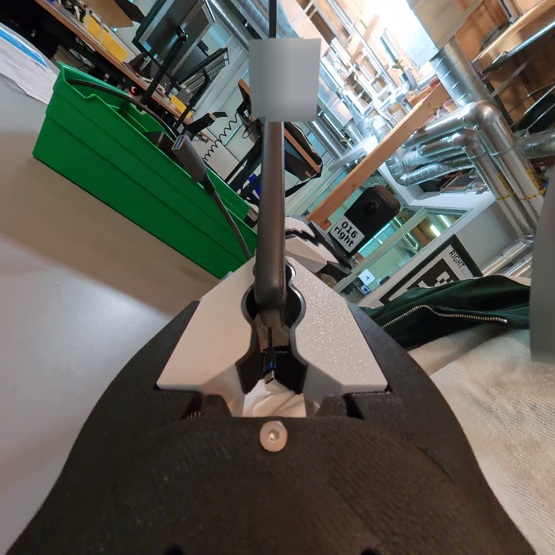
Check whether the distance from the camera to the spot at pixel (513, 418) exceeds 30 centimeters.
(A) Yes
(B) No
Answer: B
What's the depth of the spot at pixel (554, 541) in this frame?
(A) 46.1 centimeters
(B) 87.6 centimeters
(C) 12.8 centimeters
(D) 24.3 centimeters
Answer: C
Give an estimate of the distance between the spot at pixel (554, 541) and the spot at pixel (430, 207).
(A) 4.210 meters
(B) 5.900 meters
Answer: A
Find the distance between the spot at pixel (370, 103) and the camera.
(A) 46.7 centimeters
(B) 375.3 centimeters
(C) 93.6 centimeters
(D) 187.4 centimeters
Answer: B
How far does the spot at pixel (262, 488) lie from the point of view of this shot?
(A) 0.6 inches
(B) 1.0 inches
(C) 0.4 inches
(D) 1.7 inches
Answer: D
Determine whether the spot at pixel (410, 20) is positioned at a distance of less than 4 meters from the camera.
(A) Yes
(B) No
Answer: A
